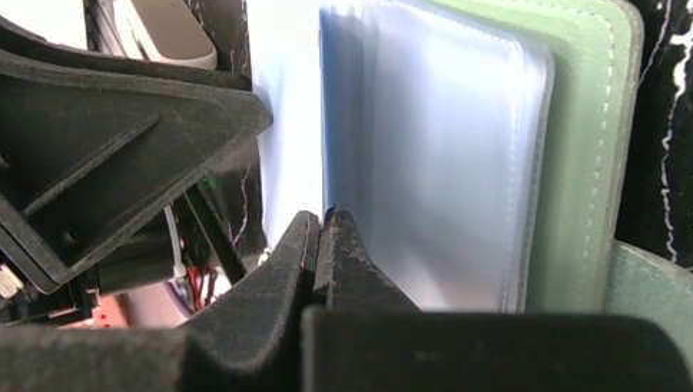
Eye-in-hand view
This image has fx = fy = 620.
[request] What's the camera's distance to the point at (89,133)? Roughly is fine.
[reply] It's roughly 183 millimeters from the lens.
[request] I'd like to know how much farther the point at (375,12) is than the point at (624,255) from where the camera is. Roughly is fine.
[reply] Around 37 millimeters, I think.
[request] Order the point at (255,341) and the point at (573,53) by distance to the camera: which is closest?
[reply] It looks like the point at (255,341) is nearer.
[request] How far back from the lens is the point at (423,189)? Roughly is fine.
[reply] I'd say 141 millimeters.
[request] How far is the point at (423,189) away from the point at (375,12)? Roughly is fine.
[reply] I get 44 millimeters.
